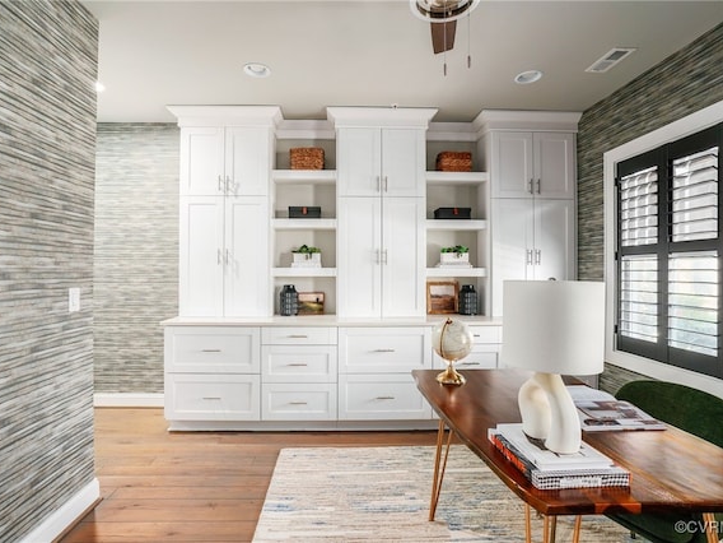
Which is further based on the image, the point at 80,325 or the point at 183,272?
the point at 183,272

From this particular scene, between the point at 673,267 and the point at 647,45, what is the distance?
135 centimetres

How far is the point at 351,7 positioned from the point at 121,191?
2762 mm

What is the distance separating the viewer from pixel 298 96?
10.8 ft

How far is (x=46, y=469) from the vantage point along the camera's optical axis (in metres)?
1.87

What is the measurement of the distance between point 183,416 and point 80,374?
1.24 metres

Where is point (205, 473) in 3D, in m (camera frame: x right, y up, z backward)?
(-0.98, -1.27, -2.62)

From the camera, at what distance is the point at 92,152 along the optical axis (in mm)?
2250

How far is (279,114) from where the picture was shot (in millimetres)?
3562

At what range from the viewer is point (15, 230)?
66.1 inches

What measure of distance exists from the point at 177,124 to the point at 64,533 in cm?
310

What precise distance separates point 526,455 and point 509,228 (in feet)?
9.32

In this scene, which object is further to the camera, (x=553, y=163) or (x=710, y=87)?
(x=553, y=163)

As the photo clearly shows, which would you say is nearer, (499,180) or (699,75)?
(699,75)

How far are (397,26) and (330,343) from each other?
7.18 feet

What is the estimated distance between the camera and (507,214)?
371 centimetres

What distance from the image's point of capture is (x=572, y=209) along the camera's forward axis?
376 cm

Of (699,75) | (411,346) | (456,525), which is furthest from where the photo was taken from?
(411,346)

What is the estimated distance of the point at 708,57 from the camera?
8.07 ft

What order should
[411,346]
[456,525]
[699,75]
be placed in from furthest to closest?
[411,346] > [699,75] > [456,525]

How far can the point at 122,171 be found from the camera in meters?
3.81

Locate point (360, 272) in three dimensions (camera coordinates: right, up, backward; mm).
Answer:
(-8, -5, -3574)

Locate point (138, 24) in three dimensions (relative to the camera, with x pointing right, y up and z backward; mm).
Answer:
(-1243, 1370, -2311)
